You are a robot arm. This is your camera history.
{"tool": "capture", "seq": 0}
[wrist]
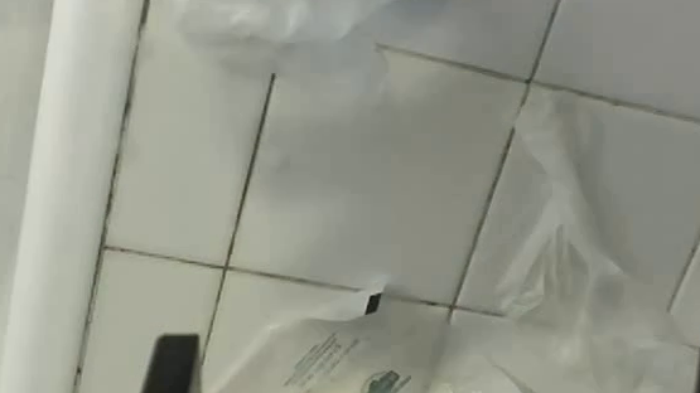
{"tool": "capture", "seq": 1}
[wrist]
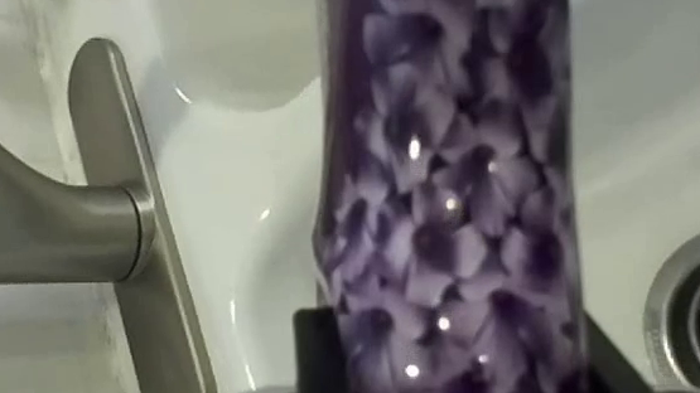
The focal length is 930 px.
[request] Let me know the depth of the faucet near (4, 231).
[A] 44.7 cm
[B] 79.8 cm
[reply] [A]
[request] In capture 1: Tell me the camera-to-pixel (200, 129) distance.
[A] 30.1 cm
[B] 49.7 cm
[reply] [B]
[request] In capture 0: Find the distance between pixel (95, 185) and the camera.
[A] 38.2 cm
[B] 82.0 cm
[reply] [A]
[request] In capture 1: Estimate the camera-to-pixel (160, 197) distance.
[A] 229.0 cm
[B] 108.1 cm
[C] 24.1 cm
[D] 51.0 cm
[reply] [D]
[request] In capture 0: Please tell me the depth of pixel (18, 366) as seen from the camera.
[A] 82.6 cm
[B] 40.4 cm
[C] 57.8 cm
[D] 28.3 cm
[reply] [B]
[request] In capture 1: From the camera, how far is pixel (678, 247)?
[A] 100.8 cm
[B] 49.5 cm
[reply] [B]
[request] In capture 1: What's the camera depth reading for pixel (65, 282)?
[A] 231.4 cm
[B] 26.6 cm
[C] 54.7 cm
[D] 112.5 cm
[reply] [C]
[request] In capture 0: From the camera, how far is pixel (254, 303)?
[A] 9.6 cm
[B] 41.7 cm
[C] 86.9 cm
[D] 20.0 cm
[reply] [B]
